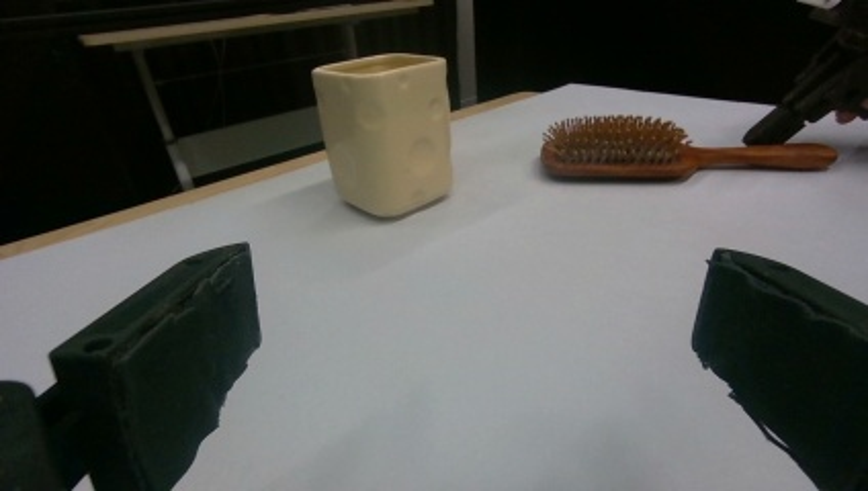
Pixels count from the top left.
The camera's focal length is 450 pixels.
Is it the brush at 613,150 or the cup at 383,131 that's farther from the camera? Answer in JSON.
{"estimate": "brush"}
How wide does the hand have to open to take the cup at 383,131 in cm? A rough figure will do. Answer in JSON.
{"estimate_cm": 10}
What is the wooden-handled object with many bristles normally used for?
It is normally used for brushing and detangling hair.
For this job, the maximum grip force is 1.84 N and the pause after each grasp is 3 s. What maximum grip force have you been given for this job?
1.84 N
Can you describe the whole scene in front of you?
A white tabletop holds a cream-coloured, dimpled container and a wooden item with bristles and a handle. My two dark jaws show in the foreground, and part of another dark mechanical device reaches in at the upper right. Behind the white surface is a dark background with a light-topped table.
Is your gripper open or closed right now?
My gripper is open, with its two jaws spread wide apart.
